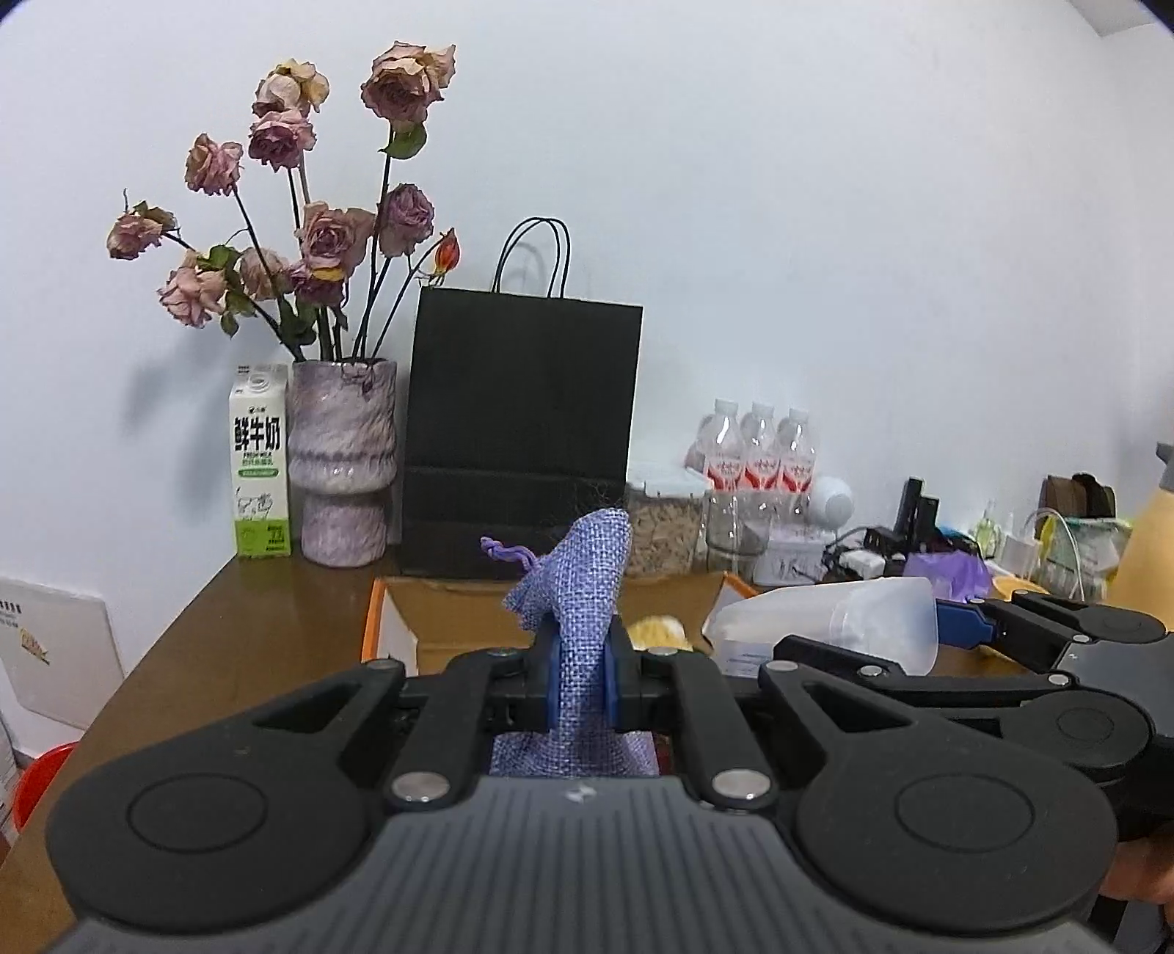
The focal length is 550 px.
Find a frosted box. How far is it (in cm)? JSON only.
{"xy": [830, 624], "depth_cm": 17.6}
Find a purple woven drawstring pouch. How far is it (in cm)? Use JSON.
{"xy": [588, 588], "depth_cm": 13.3}
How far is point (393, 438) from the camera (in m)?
0.61
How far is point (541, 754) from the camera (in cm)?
12.3
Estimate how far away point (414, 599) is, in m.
0.44
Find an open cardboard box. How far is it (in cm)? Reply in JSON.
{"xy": [456, 624], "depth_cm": 45.8}
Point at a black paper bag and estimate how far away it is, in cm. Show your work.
Location: (522, 434)
Endpoints: (404, 428), (628, 451)
Apparent span = √((628 - 404)² + (451 - 428)²) = 225 px
Actual span ≈ 25.3 cm
Depth = focal length × actual span / apparent span = 550 × 25.3 / 225 = 61.8 cm
